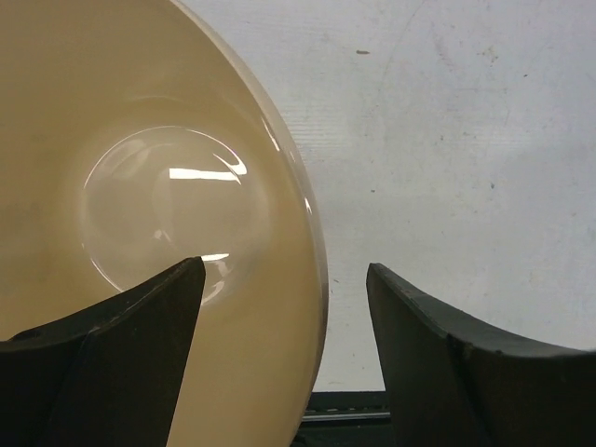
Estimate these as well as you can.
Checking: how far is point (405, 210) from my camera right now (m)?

0.366m

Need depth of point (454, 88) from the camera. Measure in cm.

35.3cm

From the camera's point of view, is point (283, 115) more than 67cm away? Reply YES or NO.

NO

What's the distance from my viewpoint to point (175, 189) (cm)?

35.0cm

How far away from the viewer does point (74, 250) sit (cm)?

34.3cm

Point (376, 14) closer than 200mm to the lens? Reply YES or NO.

NO

